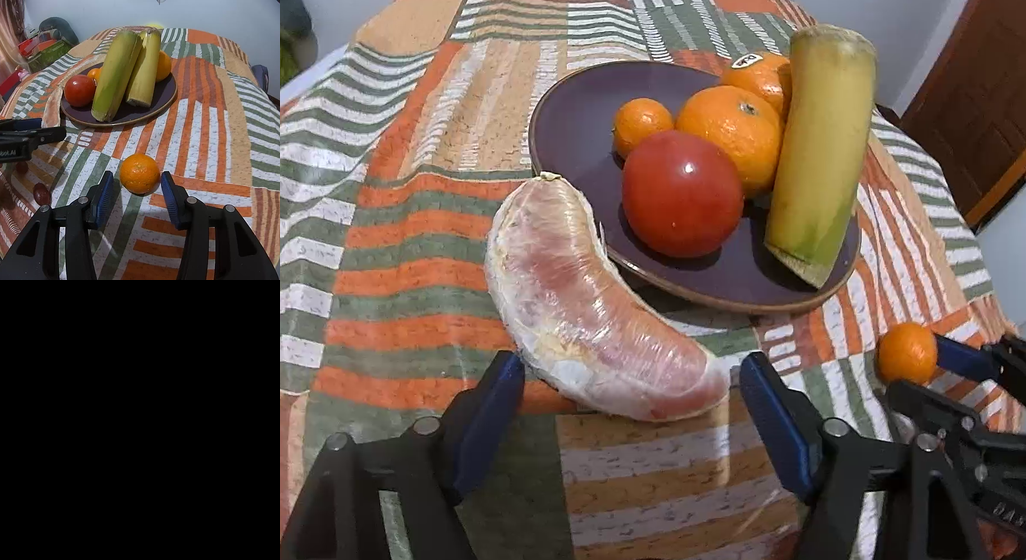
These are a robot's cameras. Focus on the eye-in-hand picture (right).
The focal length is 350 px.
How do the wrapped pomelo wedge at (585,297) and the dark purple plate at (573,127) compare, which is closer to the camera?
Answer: the wrapped pomelo wedge
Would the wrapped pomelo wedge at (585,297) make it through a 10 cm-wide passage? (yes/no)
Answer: yes
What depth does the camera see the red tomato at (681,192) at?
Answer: approximately 11.6 cm
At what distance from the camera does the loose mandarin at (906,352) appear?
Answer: approximately 12.7 cm
